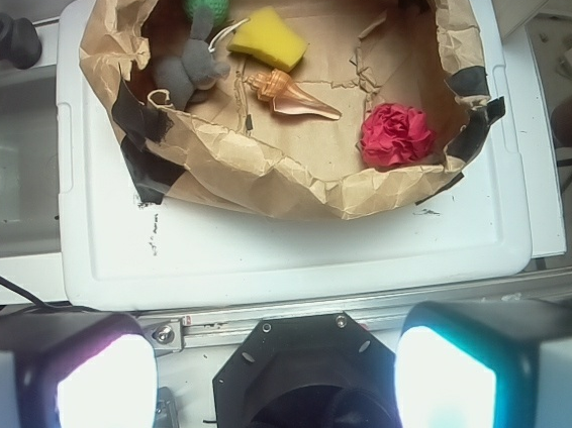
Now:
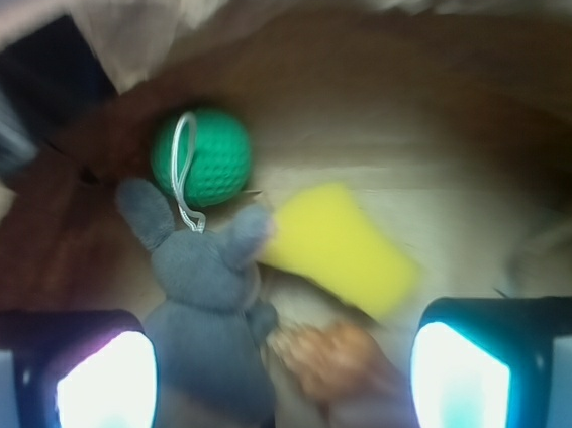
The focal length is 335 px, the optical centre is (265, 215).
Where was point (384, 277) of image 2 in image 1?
[292, 47]
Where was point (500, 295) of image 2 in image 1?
[352, 63]
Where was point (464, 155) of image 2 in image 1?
out of view
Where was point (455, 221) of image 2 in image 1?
[331, 30]
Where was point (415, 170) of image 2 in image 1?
[311, 6]
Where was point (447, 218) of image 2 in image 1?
[327, 29]
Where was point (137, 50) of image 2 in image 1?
out of view
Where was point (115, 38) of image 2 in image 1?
out of view
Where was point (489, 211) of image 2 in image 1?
[348, 24]
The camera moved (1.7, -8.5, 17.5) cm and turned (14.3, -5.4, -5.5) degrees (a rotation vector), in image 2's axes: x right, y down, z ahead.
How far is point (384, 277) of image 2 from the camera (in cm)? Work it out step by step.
Match in image 1: (292, 47)
Lens distortion: small
Without the rotation = (292, 47) rotated by (-14.3, 5.4, 5.5) degrees = (332, 145)
Shift in y = 145 - 277 = -132 px
Pixels from centre = 145 - 215 = -70 px
Depth = (focal length * move down - pixels from centre * move ahead) / shift = (335 * (-8.5) - (-70) * 17.5) / (-132) = (-2847.5 - (-1225)) / (-132) = -1622.5 / (-132) = 12.3 cm
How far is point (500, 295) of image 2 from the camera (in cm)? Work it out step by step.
Match in image 1: (352, 63)
Lens distortion: too large to triangulate
Depth by eye ~ 13.4 cm
